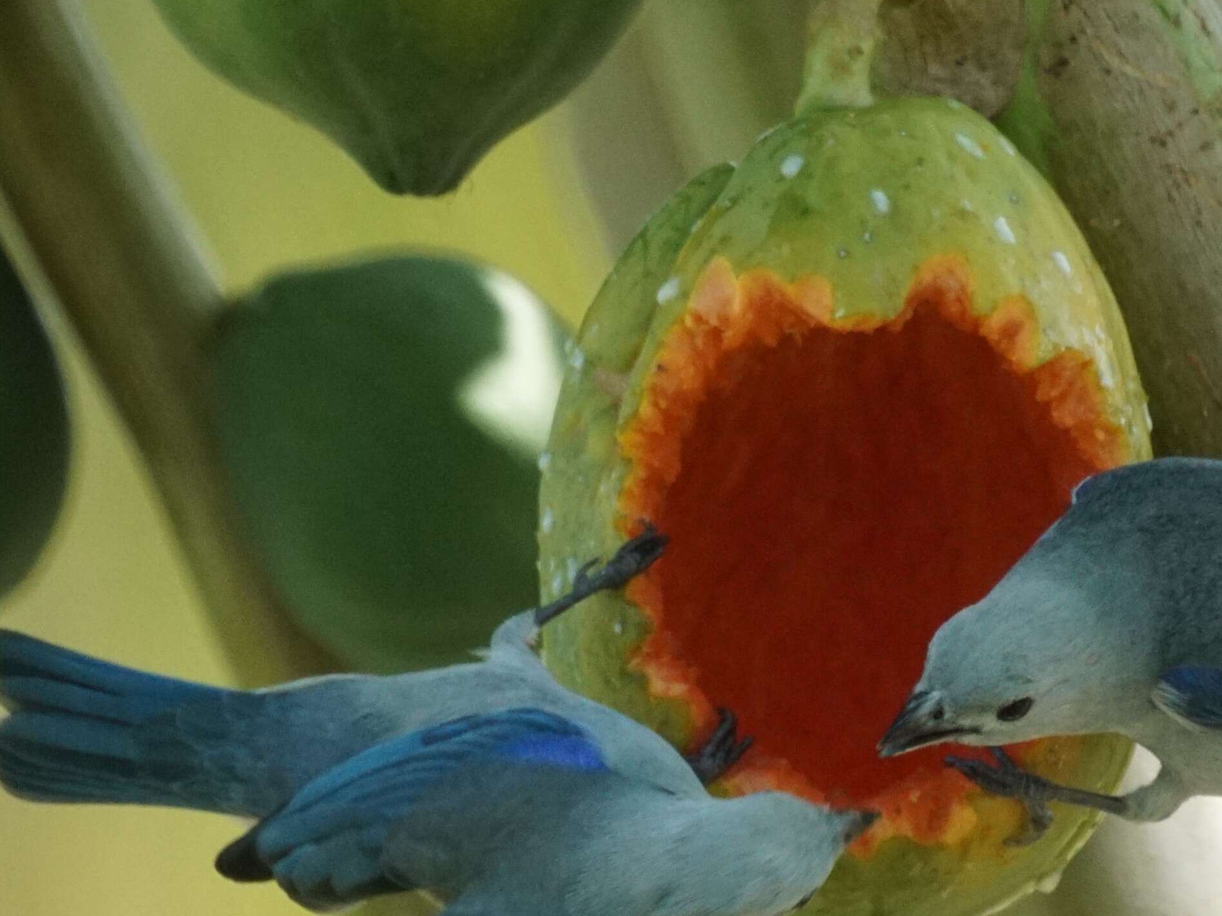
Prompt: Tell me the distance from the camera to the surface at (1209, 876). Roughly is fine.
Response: 903 millimeters

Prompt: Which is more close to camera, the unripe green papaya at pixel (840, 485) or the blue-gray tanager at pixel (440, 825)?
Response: the blue-gray tanager

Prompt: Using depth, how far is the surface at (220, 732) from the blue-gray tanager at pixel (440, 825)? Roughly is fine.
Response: 59 millimeters

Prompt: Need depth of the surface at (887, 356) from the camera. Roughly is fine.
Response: 707 millimeters

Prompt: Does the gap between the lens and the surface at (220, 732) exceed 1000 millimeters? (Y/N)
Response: N

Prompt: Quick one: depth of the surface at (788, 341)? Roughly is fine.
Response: 689 millimeters

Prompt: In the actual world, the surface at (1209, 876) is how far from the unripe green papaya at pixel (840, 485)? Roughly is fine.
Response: 217 millimeters

